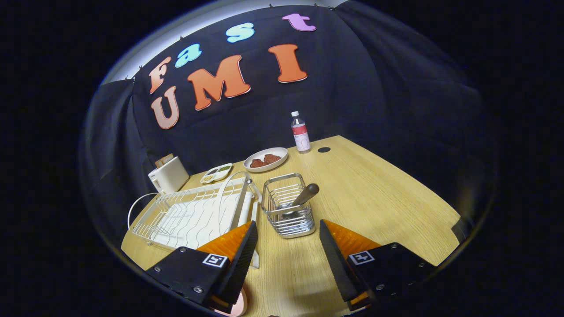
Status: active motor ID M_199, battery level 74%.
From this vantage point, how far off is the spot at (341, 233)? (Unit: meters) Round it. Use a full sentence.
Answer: The z-distance from the camera to the spot at (341, 233) is 0.11 m.
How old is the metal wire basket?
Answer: I can't tell its age from a photo.
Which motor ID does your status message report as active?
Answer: The active motor ID is M_199.
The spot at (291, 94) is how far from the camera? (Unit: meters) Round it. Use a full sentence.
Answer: From the look of it, the spot at (291, 94) is 0.68 m from the camera.
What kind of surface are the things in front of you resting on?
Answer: A light wooden table.
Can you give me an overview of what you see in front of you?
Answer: I see a light wooden table with a white wire dish rack on the left and a metal wire basket holding a dark-handled item in the middle. Behind them are a plate with reddish-brown pieces on it, a bottle with a white cap, and a white toaster-like item. Colourful letters hang on a dark curtain at the back, and my two gripper fingers with orange parts are in the foreground.
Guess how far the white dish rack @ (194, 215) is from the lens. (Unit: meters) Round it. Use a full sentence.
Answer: The white dish rack @ (194, 215) sits 0.36 m from the camera.
